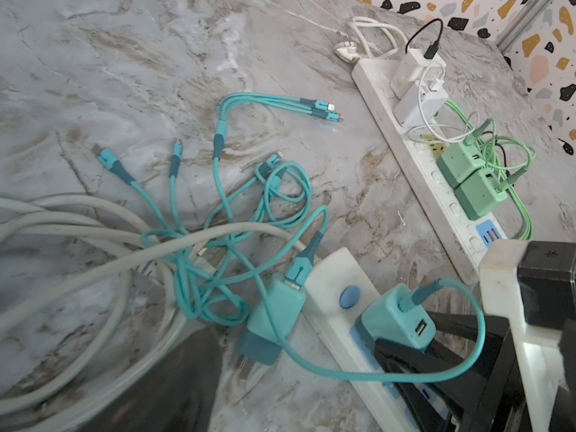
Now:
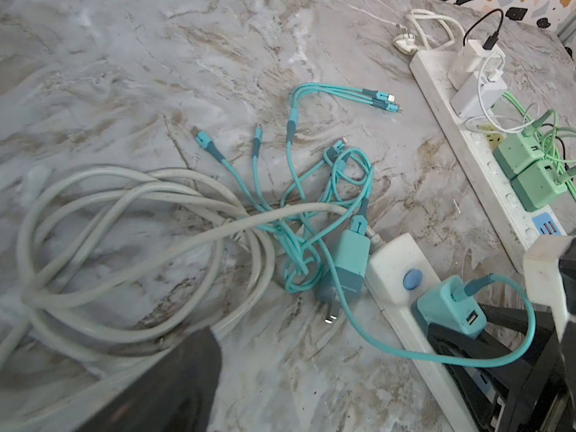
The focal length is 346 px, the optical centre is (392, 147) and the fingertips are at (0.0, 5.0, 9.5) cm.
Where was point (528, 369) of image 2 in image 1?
[483, 384]
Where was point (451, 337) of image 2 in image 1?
[399, 353]
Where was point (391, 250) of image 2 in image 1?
[326, 266]
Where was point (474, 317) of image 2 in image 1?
[423, 327]
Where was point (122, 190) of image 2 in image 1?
out of view
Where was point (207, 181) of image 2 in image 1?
[111, 207]
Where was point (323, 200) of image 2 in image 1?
[254, 220]
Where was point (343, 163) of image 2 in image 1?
[278, 179]
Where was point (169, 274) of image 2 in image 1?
[57, 322]
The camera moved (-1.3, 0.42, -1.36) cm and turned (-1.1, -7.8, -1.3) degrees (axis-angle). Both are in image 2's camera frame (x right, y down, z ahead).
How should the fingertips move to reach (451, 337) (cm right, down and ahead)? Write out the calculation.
Same point in image 1: (399, 353)
Lens distortion: small, but non-square pixels can throw off triangulation
Depth by eye ~ 24.6 cm
Right of the camera ~ 4.1 cm
Down from the camera ~ 12.6 cm
From the fingertips = (right, down, depth) - fingertips = (4.1, 12.6, 24.6) - (0.0, 5.0, 9.5) = (4.1, 7.6, 15.1) cm
Between the fingers? no
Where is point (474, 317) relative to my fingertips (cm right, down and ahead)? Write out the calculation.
Same point in image 1: (423, 327)
Lens distortion: small
With the camera's turn undone = (423, 327) rotated by (1.1, 7.8, 1.3) degrees = (467, 323)
Disparity in x = 467 - 474 = -7 px, too small to triangulate
Depth by eye ~ 25.3 cm
Right of the camera ~ 6.0 cm
Down from the camera ~ 11.6 cm
From the fingertips = (right, down, depth) - fingertips = (6.0, 11.6, 25.3) - (0.0, 5.0, 9.5) = (6.0, 6.6, 15.8) cm
Between the fingers? no
